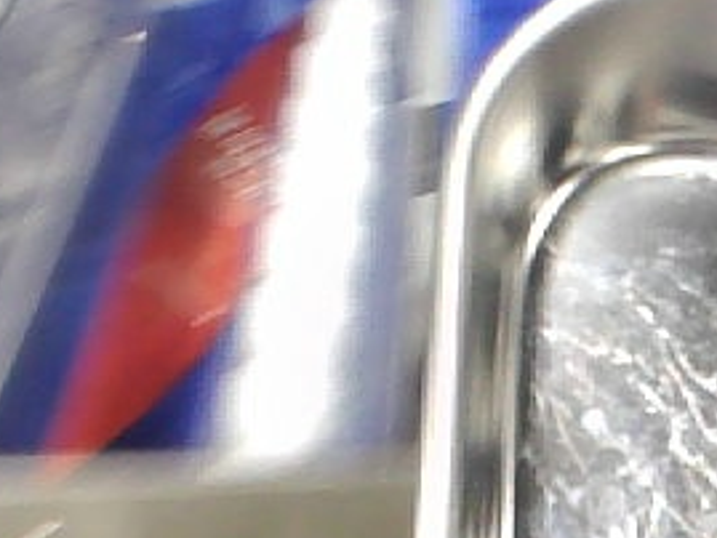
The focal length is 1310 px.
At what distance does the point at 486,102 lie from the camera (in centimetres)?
18.1

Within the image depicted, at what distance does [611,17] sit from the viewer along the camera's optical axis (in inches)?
6.84

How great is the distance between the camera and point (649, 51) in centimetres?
17.4

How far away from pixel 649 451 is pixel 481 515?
0.068ft

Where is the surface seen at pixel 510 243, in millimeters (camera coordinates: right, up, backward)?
(20, 3, -169)

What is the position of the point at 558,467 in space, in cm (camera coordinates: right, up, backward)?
(2.3, -2.3, -14.8)

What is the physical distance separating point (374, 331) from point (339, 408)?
0.038 m

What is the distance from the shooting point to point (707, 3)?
0.176m

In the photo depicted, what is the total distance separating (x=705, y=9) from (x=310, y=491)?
0.147m

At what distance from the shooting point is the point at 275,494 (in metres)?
0.286

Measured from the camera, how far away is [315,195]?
42.2 centimetres

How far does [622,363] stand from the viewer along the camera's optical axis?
154 millimetres

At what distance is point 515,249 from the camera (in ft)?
0.549

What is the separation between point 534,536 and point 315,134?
0.323m

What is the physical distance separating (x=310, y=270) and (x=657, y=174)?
221 millimetres

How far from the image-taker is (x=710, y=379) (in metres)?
0.155

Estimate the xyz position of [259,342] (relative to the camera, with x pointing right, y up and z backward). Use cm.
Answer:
(-2.6, -2.0, -35.2)
